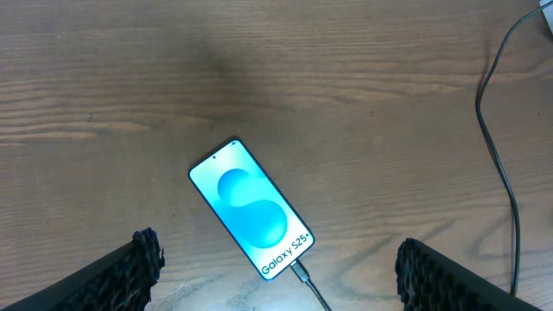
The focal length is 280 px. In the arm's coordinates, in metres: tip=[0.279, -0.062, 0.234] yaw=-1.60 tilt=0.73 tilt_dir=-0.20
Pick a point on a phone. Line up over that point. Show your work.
Phone: pixel (268, 229)
Where the gripper would land: (246, 236)
Offset right in the image ≈ 0.024 m
Offset up in the image ≈ 0.009 m
Image right, in the arm's axes = (cos(yaw), sin(yaw)) = (cos(-1.60), sin(-1.60)) = (-0.029, -1.000)
Image up, in the arm's axes = (-sin(yaw), cos(yaw)) = (1.000, -0.029)
Move = offset right × image right + offset up × image up = 0.024 × (-0.029, -1.000) + 0.009 × (1.000, -0.029) = (0.008, -0.024) m
New position = tip + move = (0.279, -0.062) + (0.008, -0.024) = (0.287, -0.086) m
Distance to move = √(0.008² + (-0.024)²) = 0.025 m
Already lined up (within 0.02 m)? 0.025 ≥ 0.02, so no
